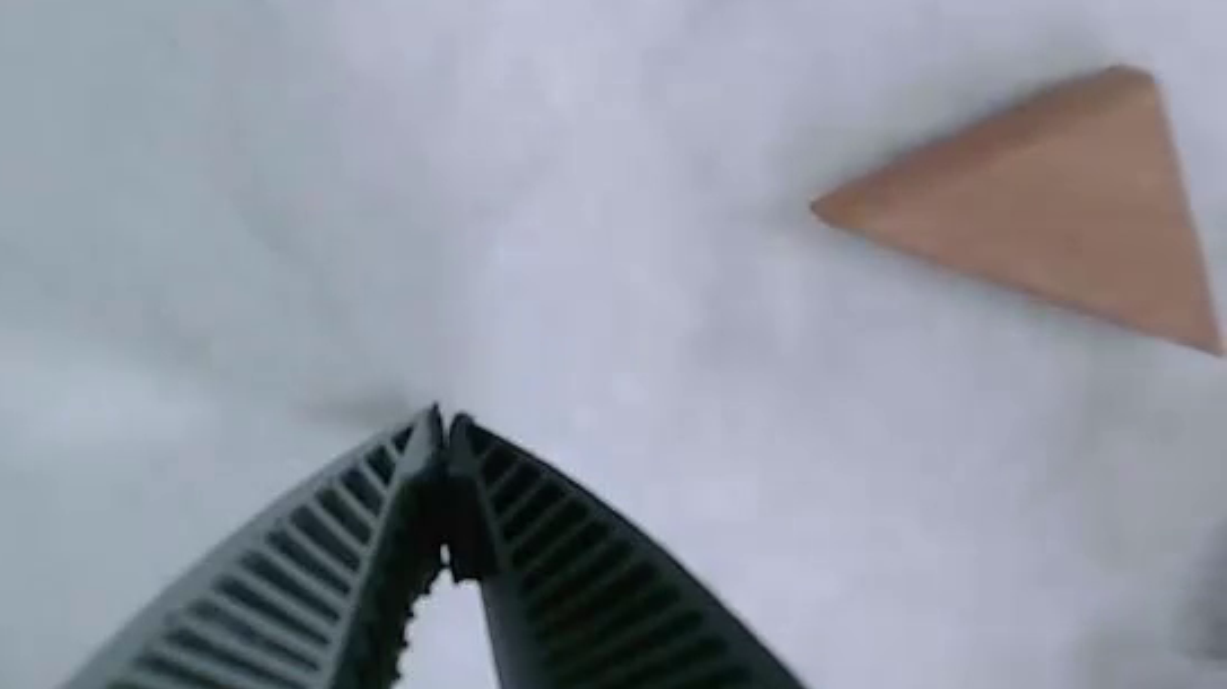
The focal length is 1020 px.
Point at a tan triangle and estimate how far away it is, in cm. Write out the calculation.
Position in the image: (1054, 202)
Edge pixels: (1014, 288), (1083, 80)
Apparent size = sqrt((1083 - 1014)^2 + (288 - 80)^2) = 219 px
Real size: about 2.3 cm
Distance from the camera = focal length * real size / apparent size = 1020 * 2.3 / 219 = 10.7 cm
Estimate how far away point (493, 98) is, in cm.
11.0
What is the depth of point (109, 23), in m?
0.108
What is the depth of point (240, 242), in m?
0.117
